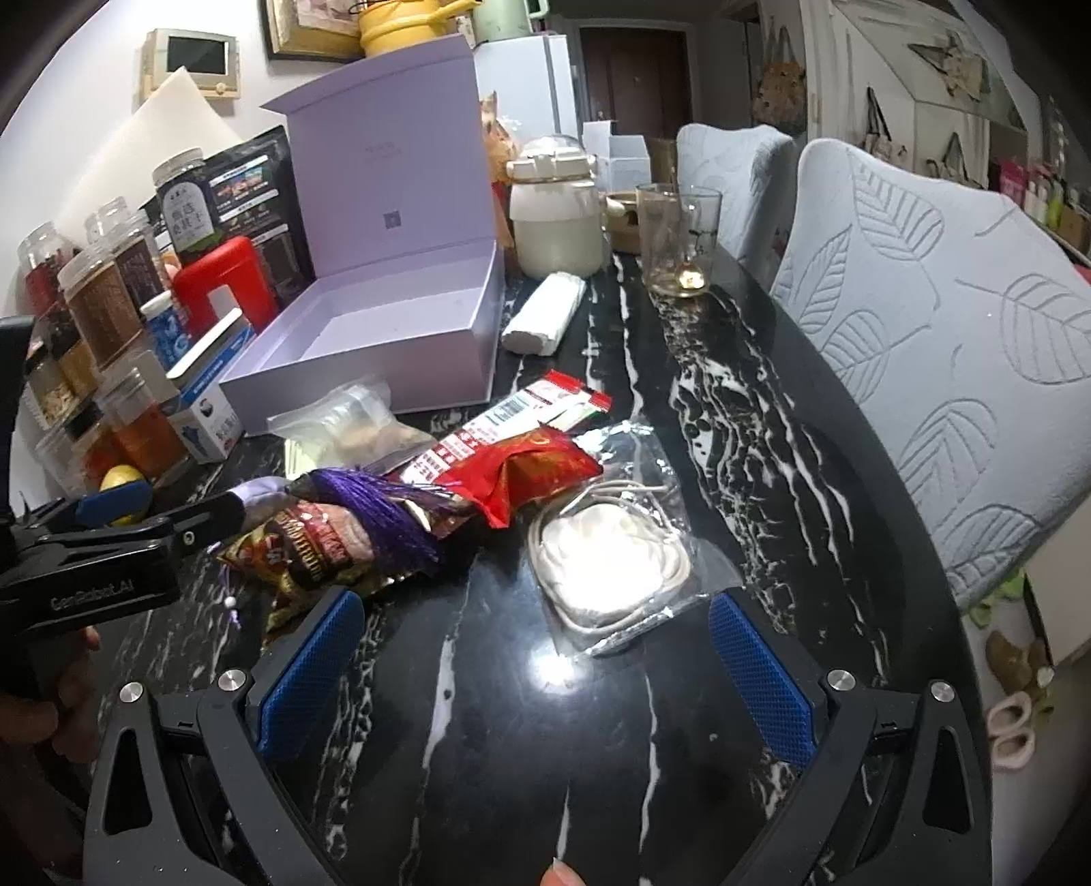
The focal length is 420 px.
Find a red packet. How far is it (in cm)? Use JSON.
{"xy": [532, 465], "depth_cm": 19.4}
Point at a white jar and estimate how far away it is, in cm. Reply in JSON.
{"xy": [554, 195], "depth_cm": 34.7}
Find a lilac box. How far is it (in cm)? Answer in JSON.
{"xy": [388, 152], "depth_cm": 33.2}
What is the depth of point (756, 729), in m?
0.125
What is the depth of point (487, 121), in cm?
31.8
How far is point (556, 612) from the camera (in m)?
0.176
